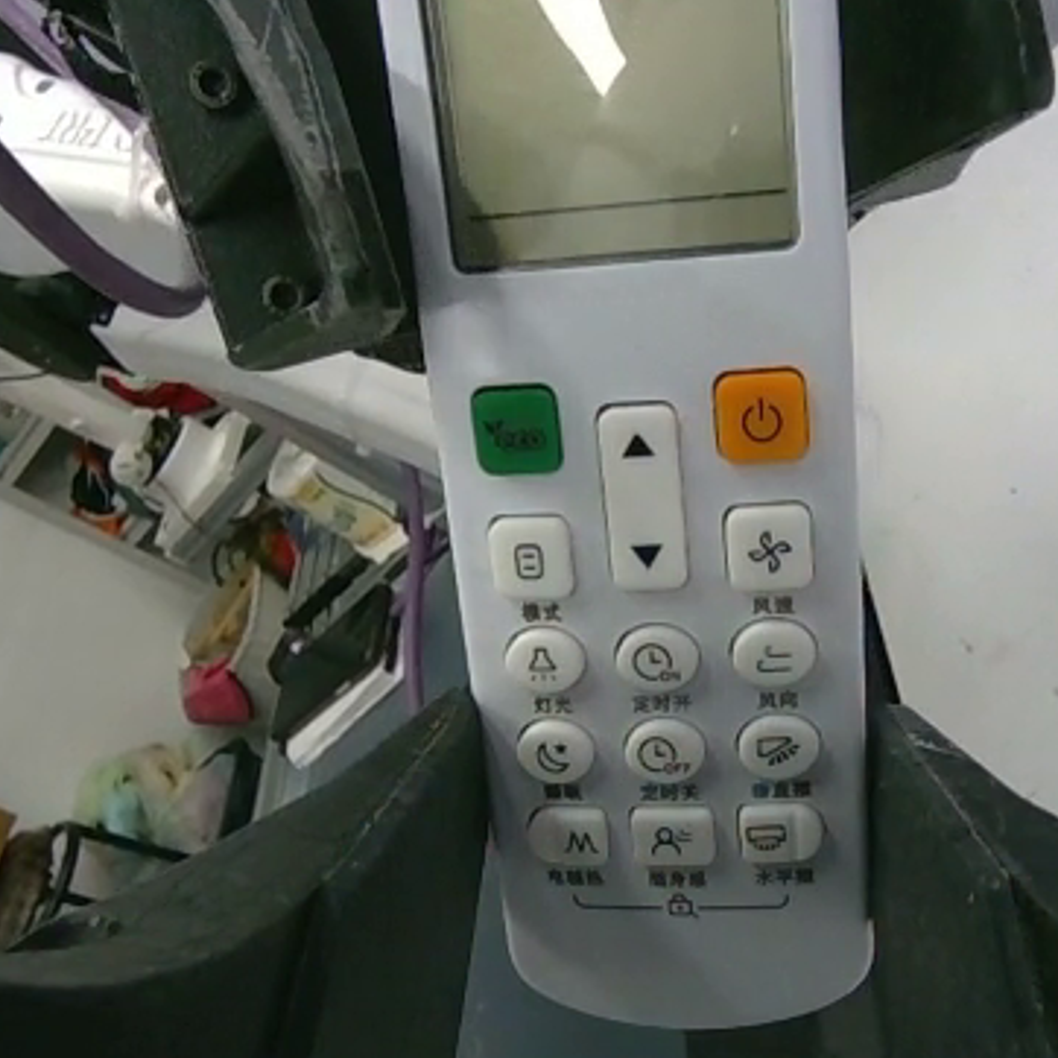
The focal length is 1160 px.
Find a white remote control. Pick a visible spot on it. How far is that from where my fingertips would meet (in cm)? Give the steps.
Where the fingertips would meet: pixel (675, 728), depth ≈ 14.9 cm
White remote control: pixel (618, 54), depth ≈ 11.0 cm
Forward = object depth − fingertip depth = 11.0 − 14.9 = -3.9 cm
Right of the fingertips ≈ -0.5 cm
Down from the fingertips ≈ -7.0 cm
Distance = √(forward² + right² + down²) = √((-3.9)² + (-0.5)² + (-7.0)²) = 8.0 cm
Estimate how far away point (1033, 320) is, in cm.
53.3
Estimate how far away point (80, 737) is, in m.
2.752
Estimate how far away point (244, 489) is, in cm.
142.6
